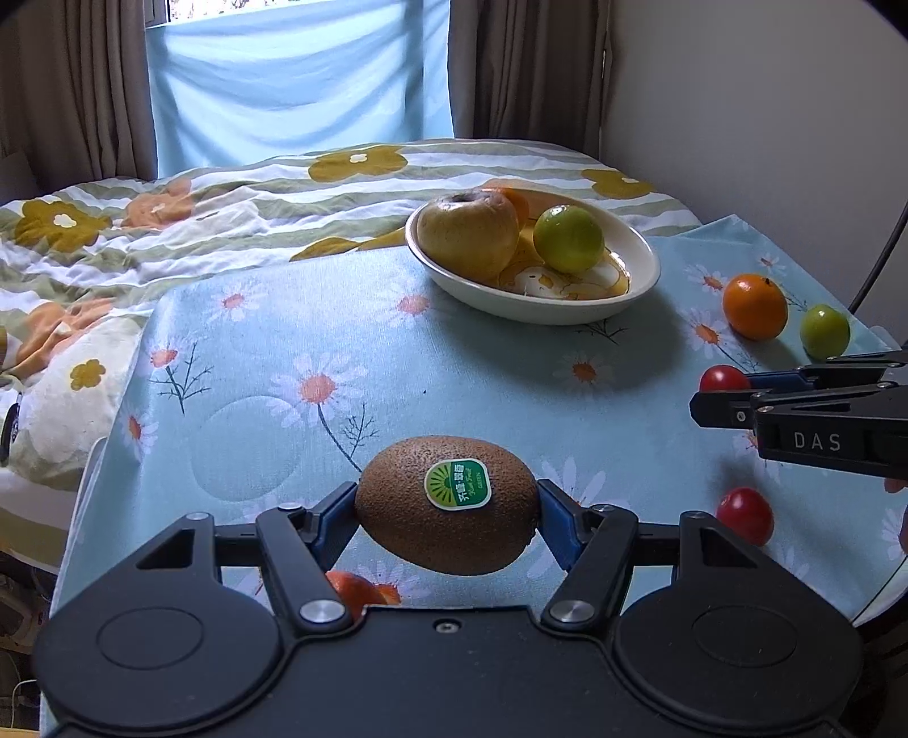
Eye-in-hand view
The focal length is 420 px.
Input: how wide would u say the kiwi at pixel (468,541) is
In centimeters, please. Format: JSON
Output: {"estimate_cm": 5.8}
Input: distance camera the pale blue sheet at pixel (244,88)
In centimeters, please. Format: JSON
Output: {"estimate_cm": 108.0}
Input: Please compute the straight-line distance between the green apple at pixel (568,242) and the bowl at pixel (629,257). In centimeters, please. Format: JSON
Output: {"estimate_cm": 7.4}
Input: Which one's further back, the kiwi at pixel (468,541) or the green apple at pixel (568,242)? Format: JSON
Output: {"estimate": "green apple"}
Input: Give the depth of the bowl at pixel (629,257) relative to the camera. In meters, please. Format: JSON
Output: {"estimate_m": 0.324}
